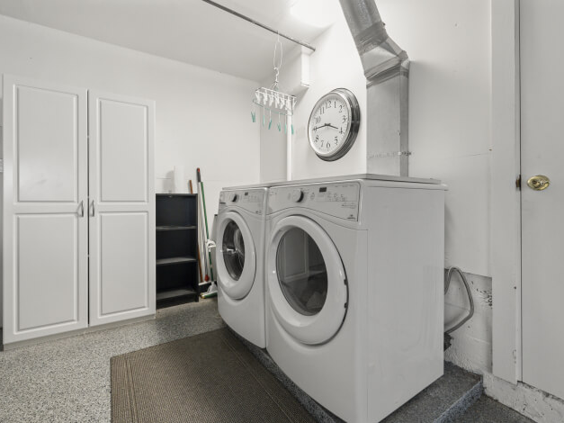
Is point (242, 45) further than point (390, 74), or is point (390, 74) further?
point (242, 45)

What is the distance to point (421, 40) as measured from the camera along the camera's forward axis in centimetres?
168

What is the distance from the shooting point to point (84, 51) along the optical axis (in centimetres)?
248

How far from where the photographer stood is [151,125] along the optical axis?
226 centimetres

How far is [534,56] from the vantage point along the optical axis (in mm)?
1251

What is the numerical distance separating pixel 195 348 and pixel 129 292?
78 centimetres

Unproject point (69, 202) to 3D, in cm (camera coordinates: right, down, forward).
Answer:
(-154, -7, 198)

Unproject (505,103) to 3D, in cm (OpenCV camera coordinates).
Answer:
(105, -51, 131)

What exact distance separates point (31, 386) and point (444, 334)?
2245 millimetres

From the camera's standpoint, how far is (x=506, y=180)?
1.31 metres

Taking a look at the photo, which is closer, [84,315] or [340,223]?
[340,223]

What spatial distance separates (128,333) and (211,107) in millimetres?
2401

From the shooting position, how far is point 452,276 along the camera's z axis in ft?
5.13

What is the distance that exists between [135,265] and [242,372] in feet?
4.11

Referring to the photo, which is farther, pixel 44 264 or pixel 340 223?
pixel 44 264

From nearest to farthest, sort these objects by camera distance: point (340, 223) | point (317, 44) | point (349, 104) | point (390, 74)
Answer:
point (340, 223) < point (390, 74) < point (349, 104) < point (317, 44)

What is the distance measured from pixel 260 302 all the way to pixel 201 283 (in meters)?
1.49

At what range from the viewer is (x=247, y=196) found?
171cm

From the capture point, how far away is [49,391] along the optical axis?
1403 millimetres

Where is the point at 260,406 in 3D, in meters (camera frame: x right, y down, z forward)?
(-0.10, 0.93, 1.32)

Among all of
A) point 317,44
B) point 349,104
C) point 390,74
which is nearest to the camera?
point 390,74

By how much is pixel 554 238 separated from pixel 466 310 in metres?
0.55

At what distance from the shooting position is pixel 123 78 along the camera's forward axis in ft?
8.71
